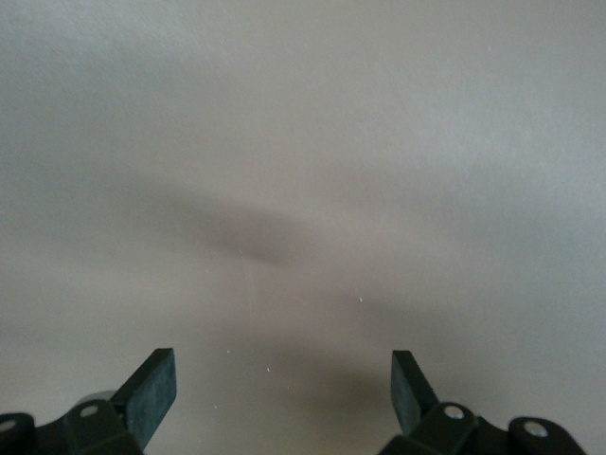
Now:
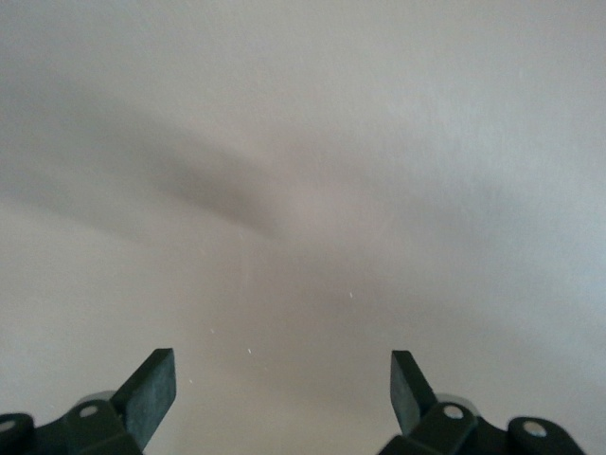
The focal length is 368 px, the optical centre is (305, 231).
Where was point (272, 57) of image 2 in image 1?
[241, 77]
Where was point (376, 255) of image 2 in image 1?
[379, 255]
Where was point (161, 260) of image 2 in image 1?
[170, 284]
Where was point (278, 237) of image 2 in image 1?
[277, 248]
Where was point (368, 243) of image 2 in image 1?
[368, 243]
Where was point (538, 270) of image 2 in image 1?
[561, 250]
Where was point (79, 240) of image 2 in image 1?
[95, 273]
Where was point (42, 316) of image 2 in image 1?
[71, 351]
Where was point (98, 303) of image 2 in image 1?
[120, 334]
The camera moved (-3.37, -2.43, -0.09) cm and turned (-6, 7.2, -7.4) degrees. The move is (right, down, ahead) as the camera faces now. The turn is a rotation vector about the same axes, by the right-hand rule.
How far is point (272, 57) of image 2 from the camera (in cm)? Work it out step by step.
Match in image 1: (241, 77)
Lens distortion: small
Without the rotation = (241, 77) rotated by (6, -7.2, 7.4) degrees = (212, 14)
Shift in x = 212 − 272 = -60 px
Pixels from centre = 212 − 305 = -93 px
Depth = (focal length × move right − pixels from centre × move ahead) ÷ shift = (368 × (-3.37) − (-93) × (-0.09)) ÷ (-60) = (-1240.16 − 8.37) ÷ (-60) = -1248.53 ÷ (-60) = 20.8 cm
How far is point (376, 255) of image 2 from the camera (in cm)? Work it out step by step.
Match in image 1: (379, 255)
Lens distortion: small
Without the rotation = (379, 255) rotated by (6, -7.2, 7.4) degrees = (331, 223)
Shift in x = 331 − 376 = -45 px
Pixels from centre = 331 − 305 = 26 px
Depth = (focal length × move right − pixels from centre × move ahead) ÷ shift = (368 × (-3.37) − 26 × (-0.09)) ÷ (-45) = (-1240.16 − (-2.34)) ÷ (-45) = -1237.82 ÷ (-45) = 27.5 cm
